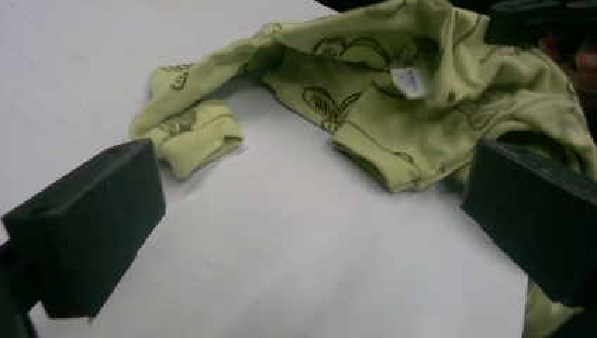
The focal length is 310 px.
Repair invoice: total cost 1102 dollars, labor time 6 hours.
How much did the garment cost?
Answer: Can't tell from the photo
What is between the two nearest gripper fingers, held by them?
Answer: Nothing seems to be held
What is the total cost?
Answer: The total cost is 1102 dollars.
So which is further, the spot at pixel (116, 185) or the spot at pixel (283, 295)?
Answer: the spot at pixel (283, 295)
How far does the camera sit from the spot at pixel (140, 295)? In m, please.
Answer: 0.128 m
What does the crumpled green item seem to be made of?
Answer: Soft knit fabric
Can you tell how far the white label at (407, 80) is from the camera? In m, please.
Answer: 0.216 m
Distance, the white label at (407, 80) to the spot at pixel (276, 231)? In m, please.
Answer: 0.140 m
